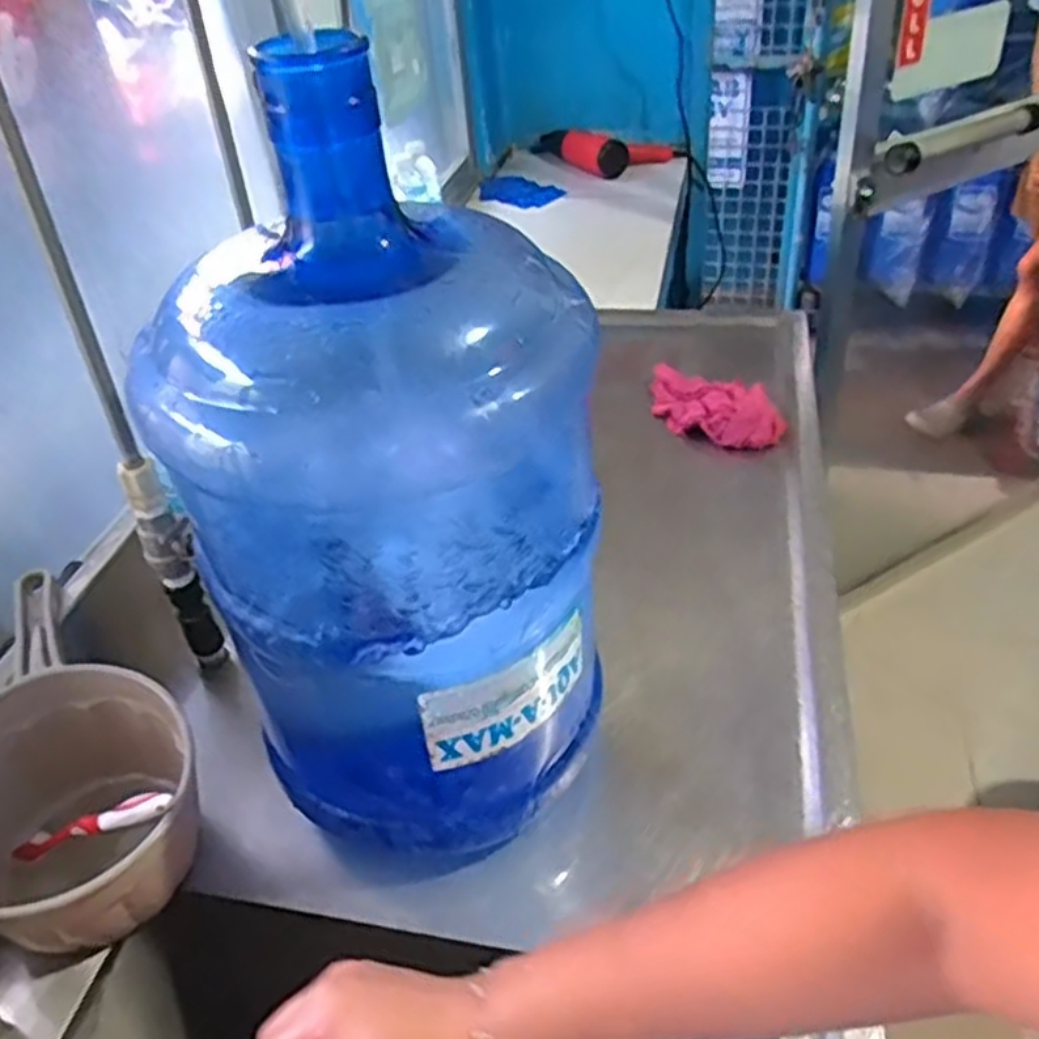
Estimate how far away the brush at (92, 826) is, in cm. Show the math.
Edge pixels: (13, 851), (173, 798)
Real span across the line of sight ≈ 11.0 cm
Apparent span = √((173 - 13)² + (851 - 798)²) = 169 px
Focal length ≈ 880 px
Distance from the camera = focal length × real span / apparent span = 880 × 11.0 / 169 = 57.3 cm
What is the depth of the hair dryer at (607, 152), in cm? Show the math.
Edge pixels: (540, 136), (673, 159)
Real span across the line of sight ≈ 27.8 cm
Apparent span = √((673 - 540)² + (159 - 136)²) = 135 px
Distance from the camera = focal length × real span / apparent span = 880 × 27.8 / 135 = 181.2 cm
